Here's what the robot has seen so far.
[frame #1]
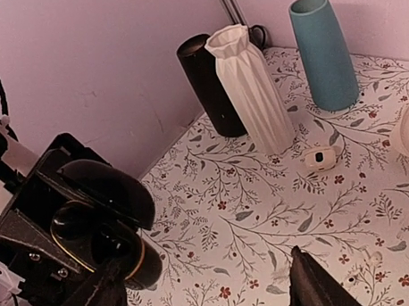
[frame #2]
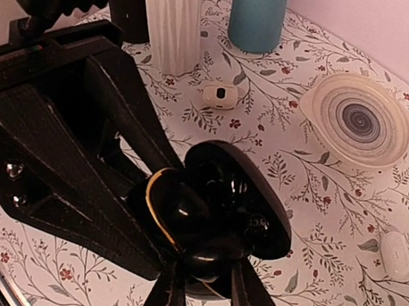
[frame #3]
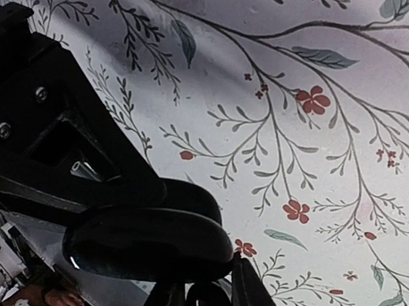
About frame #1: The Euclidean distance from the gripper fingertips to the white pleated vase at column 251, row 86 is 385mm.
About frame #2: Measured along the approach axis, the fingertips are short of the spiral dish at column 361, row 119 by 342mm.
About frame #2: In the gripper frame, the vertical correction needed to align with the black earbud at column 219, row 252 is 15mm up.
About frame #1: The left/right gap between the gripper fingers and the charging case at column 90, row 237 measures 46mm left.
